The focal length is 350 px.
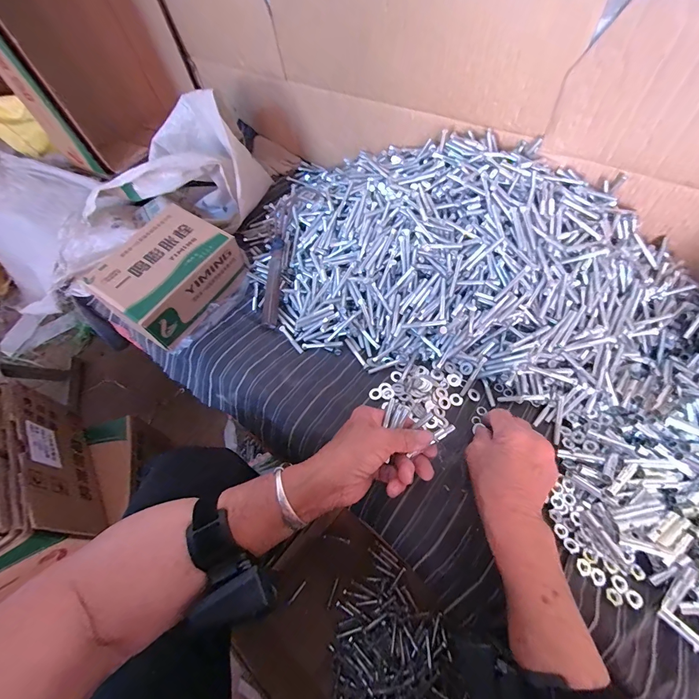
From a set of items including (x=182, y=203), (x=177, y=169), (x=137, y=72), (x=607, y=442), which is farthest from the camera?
(x=137, y=72)

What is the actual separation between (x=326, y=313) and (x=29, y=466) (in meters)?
0.500

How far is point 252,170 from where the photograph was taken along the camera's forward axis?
2.073ft

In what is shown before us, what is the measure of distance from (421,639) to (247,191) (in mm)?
866

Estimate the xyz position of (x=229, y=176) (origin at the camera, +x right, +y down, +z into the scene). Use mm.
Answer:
(-200, -288, 576)

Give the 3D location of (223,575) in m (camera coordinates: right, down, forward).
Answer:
(-0.103, 0.185, 0.283)

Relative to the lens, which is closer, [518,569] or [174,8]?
[518,569]

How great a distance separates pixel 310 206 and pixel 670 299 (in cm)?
52.6

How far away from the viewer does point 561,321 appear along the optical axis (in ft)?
1.394

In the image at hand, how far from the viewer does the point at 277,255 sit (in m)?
0.524

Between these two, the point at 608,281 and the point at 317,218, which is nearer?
the point at 608,281

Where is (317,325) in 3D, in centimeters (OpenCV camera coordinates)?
(-4.5, -3.5, 48.9)

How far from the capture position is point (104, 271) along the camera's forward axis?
468 mm

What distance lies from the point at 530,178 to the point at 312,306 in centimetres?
33.7

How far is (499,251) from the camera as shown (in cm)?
44.9

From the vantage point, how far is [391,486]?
0.319 metres

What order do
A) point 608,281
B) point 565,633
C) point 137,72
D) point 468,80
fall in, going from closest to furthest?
point 565,633
point 608,281
point 468,80
point 137,72

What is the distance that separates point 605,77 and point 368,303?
372mm

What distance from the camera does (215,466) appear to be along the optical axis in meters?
0.380

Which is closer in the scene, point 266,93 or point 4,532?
point 4,532

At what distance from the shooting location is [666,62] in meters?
0.356

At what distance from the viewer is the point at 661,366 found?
16.81 inches

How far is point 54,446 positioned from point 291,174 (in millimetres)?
664
